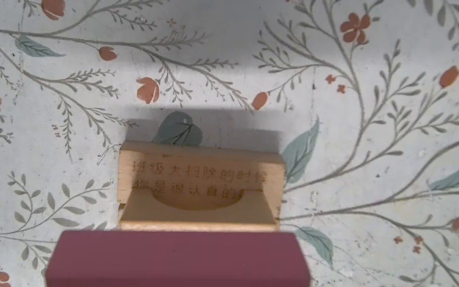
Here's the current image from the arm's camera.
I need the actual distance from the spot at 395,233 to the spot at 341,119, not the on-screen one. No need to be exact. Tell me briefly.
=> I get 0.06 m.
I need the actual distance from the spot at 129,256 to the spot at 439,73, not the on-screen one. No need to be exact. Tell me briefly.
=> I get 0.16 m.
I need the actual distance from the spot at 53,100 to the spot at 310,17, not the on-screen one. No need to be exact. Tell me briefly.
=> I get 0.12 m.
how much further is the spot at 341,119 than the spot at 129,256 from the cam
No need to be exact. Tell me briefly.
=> 0.09 m behind.
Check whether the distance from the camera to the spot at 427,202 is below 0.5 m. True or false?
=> True.
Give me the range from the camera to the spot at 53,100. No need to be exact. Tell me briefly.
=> 0.16 m from the camera.
